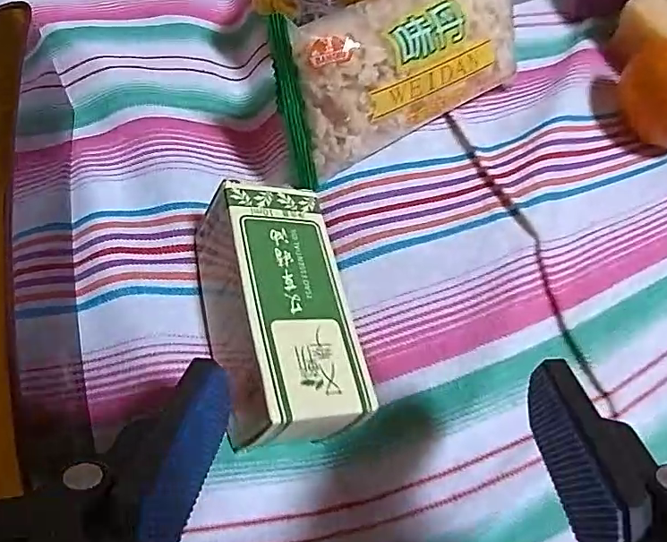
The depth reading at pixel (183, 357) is 158 mm.
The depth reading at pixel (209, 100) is 209 mm.
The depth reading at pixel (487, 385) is 160 mm.
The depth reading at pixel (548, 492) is 145 mm.
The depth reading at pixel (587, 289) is 177 mm.
